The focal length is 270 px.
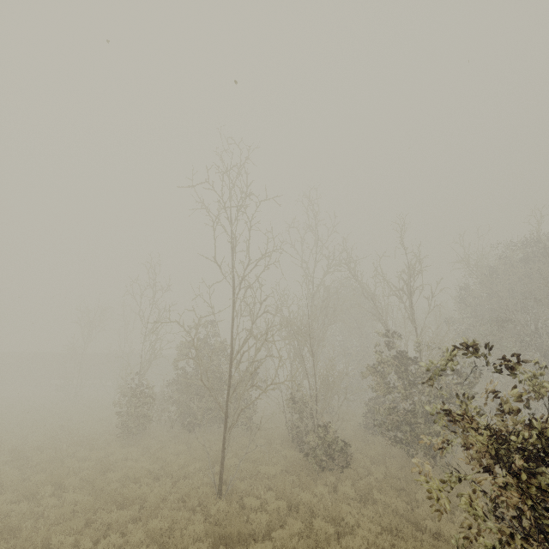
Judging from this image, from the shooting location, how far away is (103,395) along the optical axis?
32875 millimetres

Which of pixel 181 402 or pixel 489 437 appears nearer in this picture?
pixel 489 437

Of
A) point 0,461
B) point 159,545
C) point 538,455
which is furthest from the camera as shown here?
point 0,461

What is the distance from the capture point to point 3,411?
2338cm

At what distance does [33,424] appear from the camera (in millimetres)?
18203

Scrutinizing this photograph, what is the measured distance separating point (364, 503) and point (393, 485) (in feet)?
4.01

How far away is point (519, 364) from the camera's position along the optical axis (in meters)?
3.30

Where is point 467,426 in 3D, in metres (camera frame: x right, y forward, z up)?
(2.88, 4.09, -2.27)

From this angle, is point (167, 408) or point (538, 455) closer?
point (538, 455)

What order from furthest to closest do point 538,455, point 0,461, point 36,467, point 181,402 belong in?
point 181,402
point 0,461
point 36,467
point 538,455

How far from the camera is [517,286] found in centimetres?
1736

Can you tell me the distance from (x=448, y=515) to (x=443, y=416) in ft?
23.2

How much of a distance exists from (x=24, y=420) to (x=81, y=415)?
3569 millimetres

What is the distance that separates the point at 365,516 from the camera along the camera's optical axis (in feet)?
26.5

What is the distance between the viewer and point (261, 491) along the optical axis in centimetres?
992

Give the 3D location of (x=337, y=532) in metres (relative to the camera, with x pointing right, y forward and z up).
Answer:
(1.84, 8.01, -7.52)

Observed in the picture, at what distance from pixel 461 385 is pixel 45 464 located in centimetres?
1760

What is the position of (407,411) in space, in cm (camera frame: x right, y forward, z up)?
(586, 1205, -601)

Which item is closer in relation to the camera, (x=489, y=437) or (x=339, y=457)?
(x=489, y=437)
